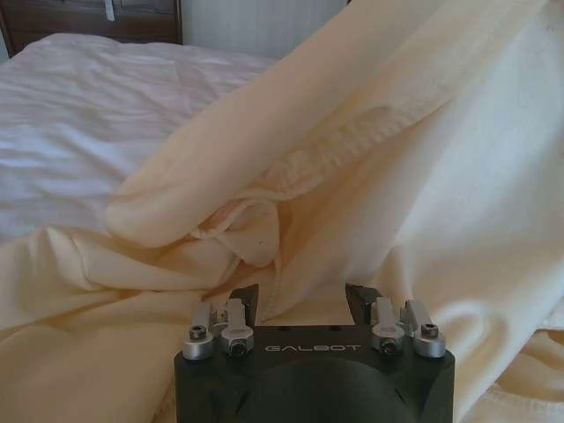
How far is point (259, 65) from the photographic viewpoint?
125.3 cm

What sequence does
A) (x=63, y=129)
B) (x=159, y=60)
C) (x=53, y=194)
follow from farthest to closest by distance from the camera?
(x=159, y=60) → (x=63, y=129) → (x=53, y=194)

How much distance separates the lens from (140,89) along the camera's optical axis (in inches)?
29.55

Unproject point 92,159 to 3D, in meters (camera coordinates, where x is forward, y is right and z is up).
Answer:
(0.440, -0.245, 0.073)

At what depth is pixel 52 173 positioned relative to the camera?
0.40 metres

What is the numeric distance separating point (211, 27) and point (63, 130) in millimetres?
3059

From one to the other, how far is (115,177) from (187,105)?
0.32m

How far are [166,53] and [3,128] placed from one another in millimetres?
857

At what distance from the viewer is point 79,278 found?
0.640 ft

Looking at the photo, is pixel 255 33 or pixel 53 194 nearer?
pixel 53 194

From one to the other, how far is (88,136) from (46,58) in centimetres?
66.5

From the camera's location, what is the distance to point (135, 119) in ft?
1.86

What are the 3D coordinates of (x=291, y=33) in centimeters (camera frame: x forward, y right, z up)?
(331.3, 7.2, 175.9)

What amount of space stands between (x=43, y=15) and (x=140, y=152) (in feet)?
8.73

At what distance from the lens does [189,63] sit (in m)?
1.11

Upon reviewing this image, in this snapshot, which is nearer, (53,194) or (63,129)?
(53,194)

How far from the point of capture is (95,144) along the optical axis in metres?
0.47

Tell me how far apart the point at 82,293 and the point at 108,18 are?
2865 mm

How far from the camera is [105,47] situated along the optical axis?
1.20 m

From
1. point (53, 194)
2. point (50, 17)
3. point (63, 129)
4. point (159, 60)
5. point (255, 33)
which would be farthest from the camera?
point (255, 33)

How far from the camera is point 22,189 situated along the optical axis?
0.37 m

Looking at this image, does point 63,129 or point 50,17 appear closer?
point 63,129

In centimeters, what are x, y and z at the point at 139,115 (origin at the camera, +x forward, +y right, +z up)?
(58.4, -24.4, 17.0)
